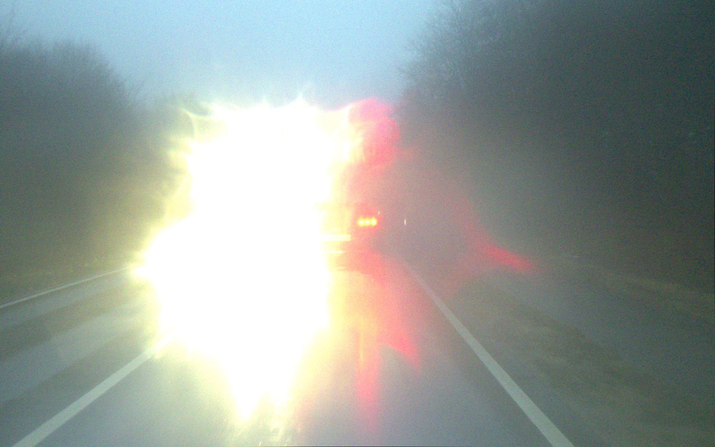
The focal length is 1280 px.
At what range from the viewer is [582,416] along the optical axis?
9561 mm

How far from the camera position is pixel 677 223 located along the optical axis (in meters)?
37.6

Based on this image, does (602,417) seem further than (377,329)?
No

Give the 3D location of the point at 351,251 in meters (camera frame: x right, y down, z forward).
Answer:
(-0.07, 0.55, 21.43)

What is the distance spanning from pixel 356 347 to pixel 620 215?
27863 millimetres

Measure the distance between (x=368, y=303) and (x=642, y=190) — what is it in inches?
895

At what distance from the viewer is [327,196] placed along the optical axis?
70.5 ft

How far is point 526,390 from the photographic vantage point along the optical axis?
1024cm

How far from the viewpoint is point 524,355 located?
1312 cm

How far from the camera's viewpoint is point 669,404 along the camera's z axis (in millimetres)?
9553

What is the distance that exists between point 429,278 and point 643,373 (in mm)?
10298

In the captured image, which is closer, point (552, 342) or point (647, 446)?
point (647, 446)

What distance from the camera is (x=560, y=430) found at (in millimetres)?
8548

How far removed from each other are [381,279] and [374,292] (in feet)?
0.86

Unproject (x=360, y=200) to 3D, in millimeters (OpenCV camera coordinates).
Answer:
(89, -305, 21550)

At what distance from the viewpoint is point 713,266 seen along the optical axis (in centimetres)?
3477

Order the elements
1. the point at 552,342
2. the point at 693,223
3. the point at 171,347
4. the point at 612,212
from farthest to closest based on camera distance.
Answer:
the point at 612,212
the point at 693,223
the point at 552,342
the point at 171,347

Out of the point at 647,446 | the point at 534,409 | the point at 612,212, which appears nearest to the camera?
the point at 647,446

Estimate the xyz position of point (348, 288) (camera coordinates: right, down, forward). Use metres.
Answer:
(-0.12, 1.16, 21.44)

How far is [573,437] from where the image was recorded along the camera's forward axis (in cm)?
822

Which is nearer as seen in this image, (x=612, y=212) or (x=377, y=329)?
(x=377, y=329)

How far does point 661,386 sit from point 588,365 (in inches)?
46.5

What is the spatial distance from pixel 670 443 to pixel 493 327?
25.4ft
